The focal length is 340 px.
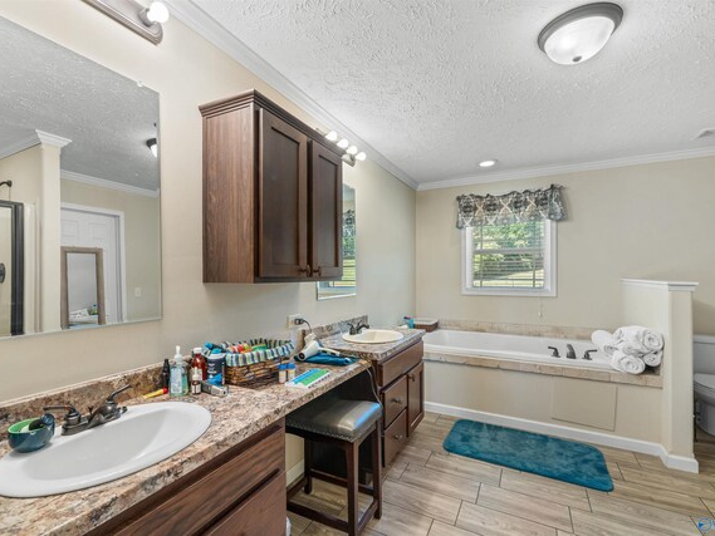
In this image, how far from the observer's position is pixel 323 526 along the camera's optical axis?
187cm

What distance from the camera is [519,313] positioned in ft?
13.1

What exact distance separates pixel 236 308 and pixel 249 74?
1296mm

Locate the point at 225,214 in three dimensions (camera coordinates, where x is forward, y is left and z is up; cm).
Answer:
(158, 61, 25)

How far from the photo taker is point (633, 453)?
2662 millimetres

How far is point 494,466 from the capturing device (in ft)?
8.00

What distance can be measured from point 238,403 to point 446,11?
1.87 m

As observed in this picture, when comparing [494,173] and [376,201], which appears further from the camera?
[494,173]

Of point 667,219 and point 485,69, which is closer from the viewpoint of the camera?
point 485,69

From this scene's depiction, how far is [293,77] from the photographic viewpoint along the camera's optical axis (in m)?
2.06

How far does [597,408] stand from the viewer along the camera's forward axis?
9.22 ft

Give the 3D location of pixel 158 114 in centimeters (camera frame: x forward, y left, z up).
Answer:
(145, 85, 65)

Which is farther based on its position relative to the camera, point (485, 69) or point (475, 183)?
point (475, 183)

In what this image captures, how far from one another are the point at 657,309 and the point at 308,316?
2638mm

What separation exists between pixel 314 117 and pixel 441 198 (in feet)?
7.77

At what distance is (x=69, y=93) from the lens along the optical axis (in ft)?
3.85

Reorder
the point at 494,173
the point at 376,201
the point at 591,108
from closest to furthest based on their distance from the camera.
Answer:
the point at 591,108 → the point at 376,201 → the point at 494,173

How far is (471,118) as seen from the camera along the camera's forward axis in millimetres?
2625

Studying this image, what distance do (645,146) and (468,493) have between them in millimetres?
3340

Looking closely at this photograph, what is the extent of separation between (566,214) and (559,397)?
194 cm

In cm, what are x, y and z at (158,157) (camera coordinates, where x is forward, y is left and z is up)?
(144, 84, 47)

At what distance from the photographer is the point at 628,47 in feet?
5.95

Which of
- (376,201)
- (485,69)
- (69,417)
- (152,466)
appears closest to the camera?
(152,466)
